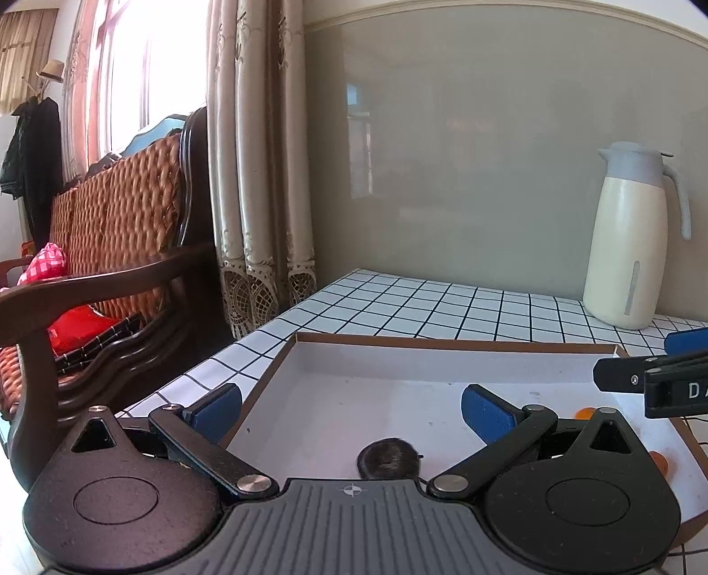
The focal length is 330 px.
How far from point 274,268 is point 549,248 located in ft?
1.661

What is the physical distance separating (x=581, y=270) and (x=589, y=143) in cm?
22.1

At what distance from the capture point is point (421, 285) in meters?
0.575

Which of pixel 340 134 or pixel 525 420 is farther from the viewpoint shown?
pixel 340 134

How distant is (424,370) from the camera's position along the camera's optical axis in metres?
0.299

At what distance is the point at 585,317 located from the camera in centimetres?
42.1

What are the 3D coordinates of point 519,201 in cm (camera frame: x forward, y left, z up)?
(50.9, -28.0, 14.9)

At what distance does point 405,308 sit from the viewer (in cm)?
47.9

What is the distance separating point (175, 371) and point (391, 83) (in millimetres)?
734

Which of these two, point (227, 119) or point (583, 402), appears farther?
point (227, 119)

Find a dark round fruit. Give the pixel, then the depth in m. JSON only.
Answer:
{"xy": [388, 461], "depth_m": 0.185}

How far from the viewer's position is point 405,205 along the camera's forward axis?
0.606m

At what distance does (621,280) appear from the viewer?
0.363 meters

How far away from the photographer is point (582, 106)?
1.324ft

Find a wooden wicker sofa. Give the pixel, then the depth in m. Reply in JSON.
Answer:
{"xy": [98, 275], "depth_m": 0.451}

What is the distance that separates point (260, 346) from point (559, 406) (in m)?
0.326

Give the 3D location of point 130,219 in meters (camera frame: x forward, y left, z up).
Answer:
(0.757, 0.607, 0.193)

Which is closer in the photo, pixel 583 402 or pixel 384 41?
pixel 583 402

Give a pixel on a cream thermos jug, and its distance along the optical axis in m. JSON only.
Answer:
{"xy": [631, 239], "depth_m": 0.342}

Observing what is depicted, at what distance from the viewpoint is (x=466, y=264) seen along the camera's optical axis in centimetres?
58.4
